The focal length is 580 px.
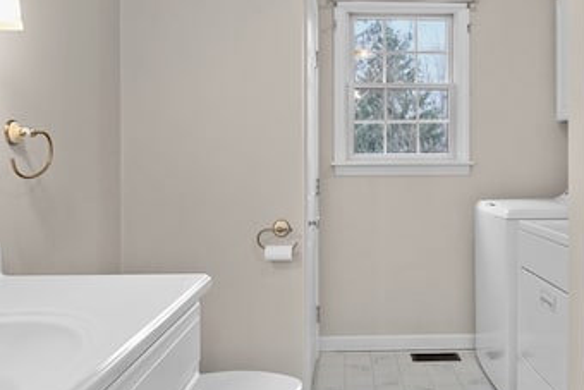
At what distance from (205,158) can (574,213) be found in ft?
4.93

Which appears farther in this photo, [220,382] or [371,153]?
[371,153]

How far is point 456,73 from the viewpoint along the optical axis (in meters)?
3.44

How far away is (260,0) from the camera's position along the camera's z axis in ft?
7.47

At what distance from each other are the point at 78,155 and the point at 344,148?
1.78 metres

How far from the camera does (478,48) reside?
335cm

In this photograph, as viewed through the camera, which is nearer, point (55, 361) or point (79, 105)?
point (55, 361)

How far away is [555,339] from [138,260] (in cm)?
162

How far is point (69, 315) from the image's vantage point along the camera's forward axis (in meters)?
1.15

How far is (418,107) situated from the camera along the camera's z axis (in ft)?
11.5

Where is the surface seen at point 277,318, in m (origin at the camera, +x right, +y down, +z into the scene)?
(-0.05, 0.49, 2.37)

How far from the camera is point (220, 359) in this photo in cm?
241

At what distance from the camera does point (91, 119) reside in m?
2.12

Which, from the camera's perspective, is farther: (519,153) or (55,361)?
(519,153)

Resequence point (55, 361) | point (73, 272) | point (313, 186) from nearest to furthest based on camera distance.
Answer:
point (55, 361), point (73, 272), point (313, 186)

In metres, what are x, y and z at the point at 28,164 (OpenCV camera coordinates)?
(-0.72, -0.09, 1.73)

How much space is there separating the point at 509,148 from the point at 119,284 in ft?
8.78

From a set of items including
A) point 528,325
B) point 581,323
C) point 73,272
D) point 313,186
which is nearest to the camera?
point 581,323

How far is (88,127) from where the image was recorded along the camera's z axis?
2096 mm

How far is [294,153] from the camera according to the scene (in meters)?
2.32

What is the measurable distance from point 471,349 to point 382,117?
151 centimetres

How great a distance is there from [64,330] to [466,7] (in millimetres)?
2986

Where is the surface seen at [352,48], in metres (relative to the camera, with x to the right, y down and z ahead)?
(0.38, -0.89, 3.48)
